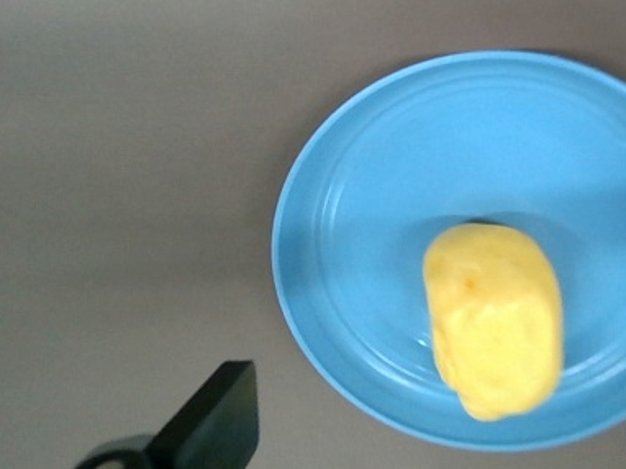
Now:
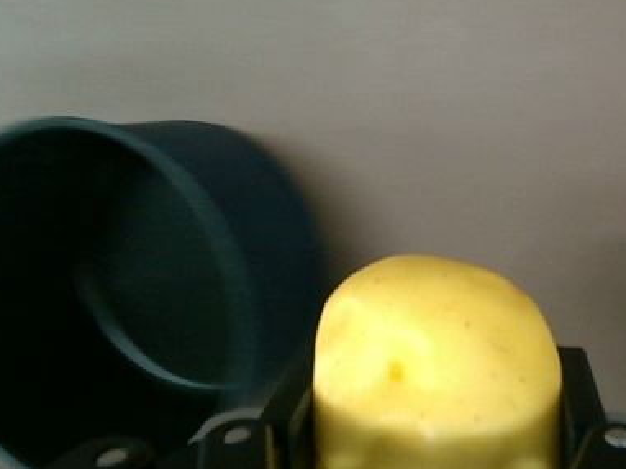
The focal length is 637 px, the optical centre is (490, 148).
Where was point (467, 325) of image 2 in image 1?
moved
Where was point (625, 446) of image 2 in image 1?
on the gripper
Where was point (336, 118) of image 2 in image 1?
out of view
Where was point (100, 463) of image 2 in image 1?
on the gripper
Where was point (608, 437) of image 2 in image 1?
on the gripper
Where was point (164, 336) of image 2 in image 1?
out of view
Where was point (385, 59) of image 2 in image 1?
out of view
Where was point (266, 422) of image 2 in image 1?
on the gripper
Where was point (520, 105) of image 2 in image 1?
out of view
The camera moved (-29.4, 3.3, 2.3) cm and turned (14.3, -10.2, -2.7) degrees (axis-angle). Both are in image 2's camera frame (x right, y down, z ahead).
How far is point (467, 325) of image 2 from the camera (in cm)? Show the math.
In image 1: it moved, so can't triangulate
Depth ≈ 13.4 cm
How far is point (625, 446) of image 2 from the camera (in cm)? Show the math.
In image 1: it moves with the camera, so can't triangulate
Depth ≈ 11.1 cm
